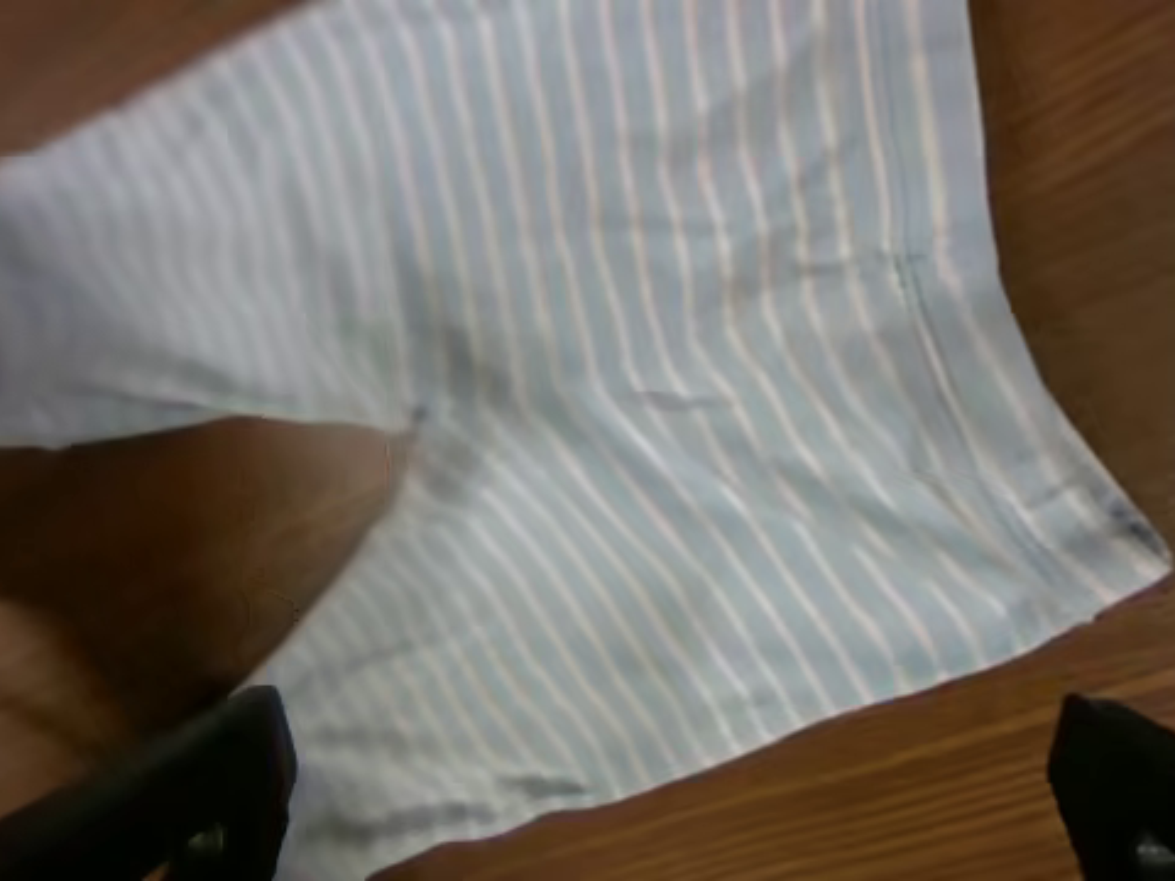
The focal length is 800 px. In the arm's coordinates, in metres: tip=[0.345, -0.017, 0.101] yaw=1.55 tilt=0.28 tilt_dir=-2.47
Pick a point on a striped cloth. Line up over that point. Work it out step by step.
Striped cloth: pixel (576, 233)
Going straight down, the gripper lands at: (771, 479)
Offset right in the picture ≈ -0.051 m
Offset up in the picture ≈ 0.062 m
Picture right, in the arm's axes = (cos(yaw), sin(yaw)) = (cos(1.55), sin(1.55)) = (0.021, 1.000)
Picture up, in the arm's axes = (-sin(yaw), cos(yaw)) = (-1.000, 0.021)
Move = offset right · picture right + offset up · picture up = -0.051 · (0.021, 1.000) + 0.062 · (-1.000, 0.021) = (-0.063, -0.050) m
Target = tip + move = (0.345, -0.017) + (-0.063, -0.050) = (0.282, -0.067) m
Length of the move = √((-0.063)² + (-0.050)²) = 0.080 m
Lined up already (within 0.02 m)? 0.080 ≥ 0.02, so no
